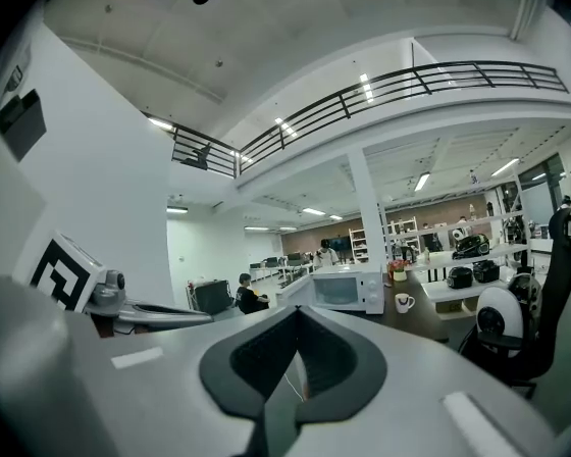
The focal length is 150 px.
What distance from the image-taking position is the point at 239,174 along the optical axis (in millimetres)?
3431

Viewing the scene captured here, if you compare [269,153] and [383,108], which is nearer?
[383,108]

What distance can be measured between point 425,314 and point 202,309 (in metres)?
3.412

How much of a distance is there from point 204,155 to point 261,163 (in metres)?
1.405

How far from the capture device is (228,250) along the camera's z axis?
13.765 ft

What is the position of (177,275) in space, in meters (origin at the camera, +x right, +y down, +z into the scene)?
(-2.354, 0.996, 2.958)

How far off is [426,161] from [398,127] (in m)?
1.823

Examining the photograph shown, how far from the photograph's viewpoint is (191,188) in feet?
8.238

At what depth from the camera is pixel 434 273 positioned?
96.58 inches

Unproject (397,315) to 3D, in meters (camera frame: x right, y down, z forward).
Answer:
(0.553, 0.438, 0.590)

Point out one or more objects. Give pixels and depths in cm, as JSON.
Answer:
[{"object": "microwave", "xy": [349, 289], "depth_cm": 82.9}, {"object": "cup", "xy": [404, 303], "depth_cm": 58.8}]

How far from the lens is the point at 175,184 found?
2314mm

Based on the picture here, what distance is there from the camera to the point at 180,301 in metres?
2.858

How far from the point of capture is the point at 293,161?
2317 millimetres

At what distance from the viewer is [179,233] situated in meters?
3.204

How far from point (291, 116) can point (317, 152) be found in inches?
46.04

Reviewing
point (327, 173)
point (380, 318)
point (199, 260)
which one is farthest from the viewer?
point (199, 260)

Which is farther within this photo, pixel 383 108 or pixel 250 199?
pixel 250 199
